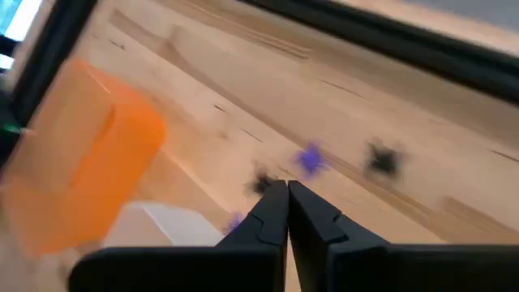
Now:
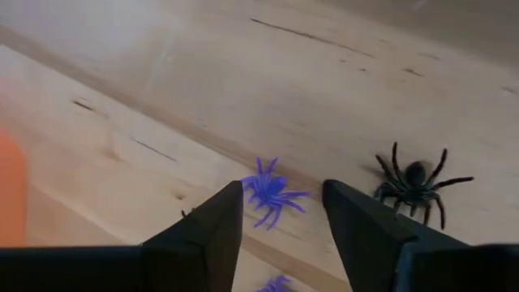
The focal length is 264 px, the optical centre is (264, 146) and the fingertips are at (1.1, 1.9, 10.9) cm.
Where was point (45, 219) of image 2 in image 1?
[158, 174]
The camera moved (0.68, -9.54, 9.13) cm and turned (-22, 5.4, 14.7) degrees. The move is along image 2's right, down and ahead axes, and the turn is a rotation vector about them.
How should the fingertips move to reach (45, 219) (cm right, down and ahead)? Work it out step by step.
In image 1: (158, 174)
Lens distortion: small
Without the rotation = (158, 174) rotated by (22, -5.4, -14.7) degrees = (124, 102)
Parallax in y = 102 - 219 = -117 px
Pixels from centre = 102 - 146 = -44 px
Depth = (focal length * move down - pixels from centre * move ahead) / parallax = (264 * (-9.54) - (-44) * 9.13) / (-117) = (-2518.56 - (-401.72)) / (-117) = -2116.84 / (-117) = 18.1 cm
Right of the camera: about -15.3 cm
Down from the camera: about 5.1 cm
Offset = (right, down, depth) - fingertips = (-15.3, 5.1, 18.1) - (1.1, 1.9, 10.9) = (-16.4, 3.2, 7.2) cm
If I closed now, would that point be between the fingertips? no
